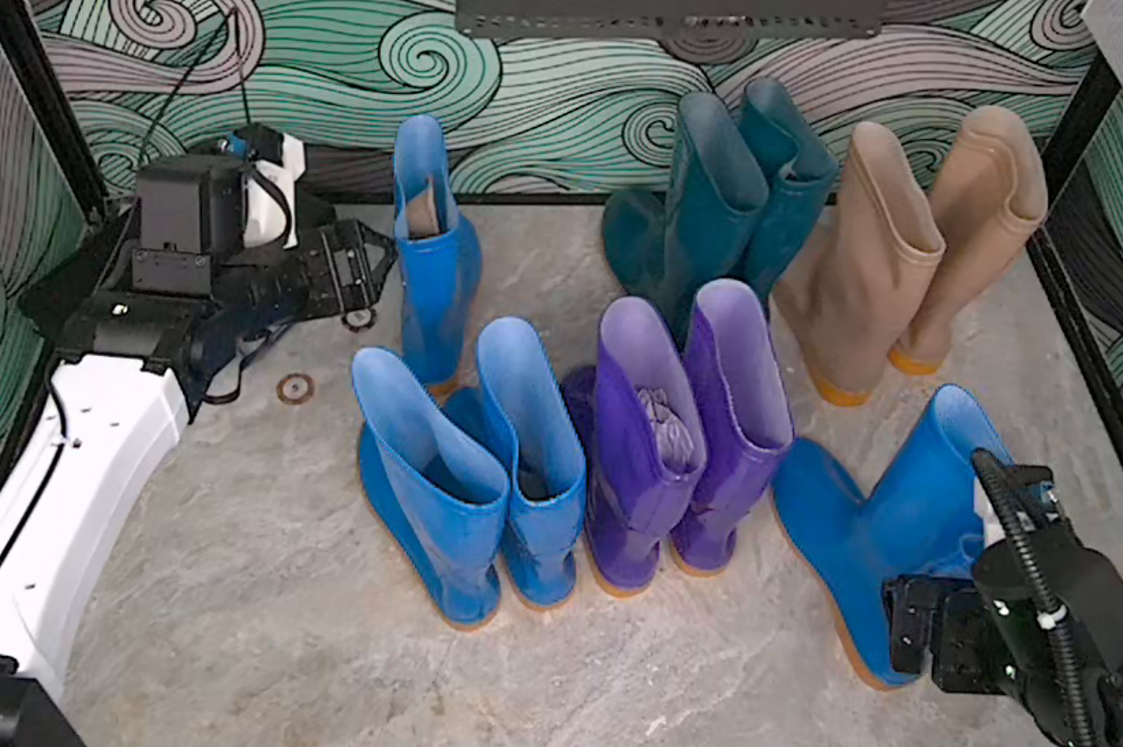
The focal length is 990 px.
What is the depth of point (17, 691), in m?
0.407
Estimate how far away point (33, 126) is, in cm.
114.3
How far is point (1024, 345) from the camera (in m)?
1.100
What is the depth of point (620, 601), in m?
0.902
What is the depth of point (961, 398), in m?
0.725
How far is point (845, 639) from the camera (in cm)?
87.6
